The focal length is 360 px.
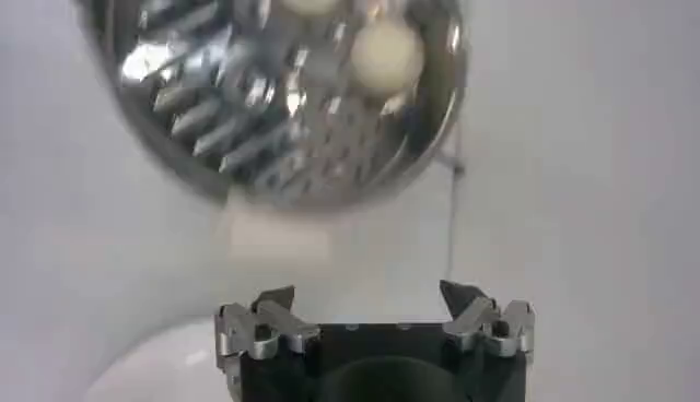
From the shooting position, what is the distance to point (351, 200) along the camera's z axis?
0.336 meters

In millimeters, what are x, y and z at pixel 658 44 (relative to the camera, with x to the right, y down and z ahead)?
(627, -338, 739)

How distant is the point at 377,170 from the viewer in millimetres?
356

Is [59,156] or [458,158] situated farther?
[458,158]

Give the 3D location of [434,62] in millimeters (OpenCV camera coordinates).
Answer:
(75, -135, 336)

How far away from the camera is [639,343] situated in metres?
0.677

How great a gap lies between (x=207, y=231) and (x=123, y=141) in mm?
136

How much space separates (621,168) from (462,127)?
364mm

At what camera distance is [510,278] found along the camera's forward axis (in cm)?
57.6

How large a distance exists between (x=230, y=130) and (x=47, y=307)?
0.266 metres

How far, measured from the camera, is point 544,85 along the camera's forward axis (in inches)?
24.10

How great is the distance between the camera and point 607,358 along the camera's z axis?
63.7 cm

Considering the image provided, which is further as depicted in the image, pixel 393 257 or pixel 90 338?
pixel 393 257

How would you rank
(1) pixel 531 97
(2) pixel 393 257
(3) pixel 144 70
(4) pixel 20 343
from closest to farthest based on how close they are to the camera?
(3) pixel 144 70 → (4) pixel 20 343 → (2) pixel 393 257 → (1) pixel 531 97

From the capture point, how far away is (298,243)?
0.465m

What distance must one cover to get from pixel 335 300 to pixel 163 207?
0.238 meters

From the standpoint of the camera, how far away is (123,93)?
27.8 cm

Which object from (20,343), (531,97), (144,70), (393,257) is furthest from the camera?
(531,97)

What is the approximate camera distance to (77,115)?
392 millimetres

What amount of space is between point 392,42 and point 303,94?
9.7cm

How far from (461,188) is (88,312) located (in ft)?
1.654

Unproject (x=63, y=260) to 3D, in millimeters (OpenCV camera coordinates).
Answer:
(-301, 54, 371)

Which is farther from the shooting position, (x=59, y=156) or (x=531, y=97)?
(x=531, y=97)
